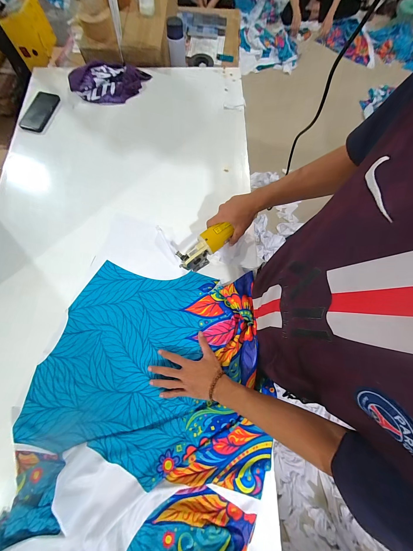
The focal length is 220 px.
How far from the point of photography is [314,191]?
1.478ft

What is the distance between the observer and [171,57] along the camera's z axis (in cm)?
89.4

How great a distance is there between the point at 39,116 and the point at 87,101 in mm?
178

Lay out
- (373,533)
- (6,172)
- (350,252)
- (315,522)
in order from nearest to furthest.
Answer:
(350,252) → (373,533) → (6,172) → (315,522)

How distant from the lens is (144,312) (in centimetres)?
57.9

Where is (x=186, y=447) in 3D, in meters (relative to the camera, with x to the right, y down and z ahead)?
(-0.045, 0.381, 0.482)

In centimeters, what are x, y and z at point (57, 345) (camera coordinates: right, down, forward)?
(-37.2, 17.6, 54.5)

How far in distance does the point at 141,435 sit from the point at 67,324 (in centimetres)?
32.3

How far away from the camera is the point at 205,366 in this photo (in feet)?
1.642

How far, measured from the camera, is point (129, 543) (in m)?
0.435

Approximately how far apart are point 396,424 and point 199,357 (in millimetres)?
411

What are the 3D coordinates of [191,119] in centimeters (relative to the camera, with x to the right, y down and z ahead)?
(-6.0, -63.1, 88.1)

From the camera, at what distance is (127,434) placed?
48.9cm

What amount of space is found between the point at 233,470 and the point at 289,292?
1.383 feet

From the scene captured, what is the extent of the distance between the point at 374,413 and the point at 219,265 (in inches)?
18.02

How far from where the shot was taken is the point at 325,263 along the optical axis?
0.268m

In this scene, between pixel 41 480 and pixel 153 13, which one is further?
pixel 153 13

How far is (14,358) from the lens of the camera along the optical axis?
0.542 metres

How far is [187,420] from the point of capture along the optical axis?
49.8cm

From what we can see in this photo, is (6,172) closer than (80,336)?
No

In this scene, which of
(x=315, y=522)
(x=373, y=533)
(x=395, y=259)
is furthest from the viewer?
(x=315, y=522)

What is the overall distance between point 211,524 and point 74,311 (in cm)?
56.3

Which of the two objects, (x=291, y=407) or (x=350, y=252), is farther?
(x=291, y=407)
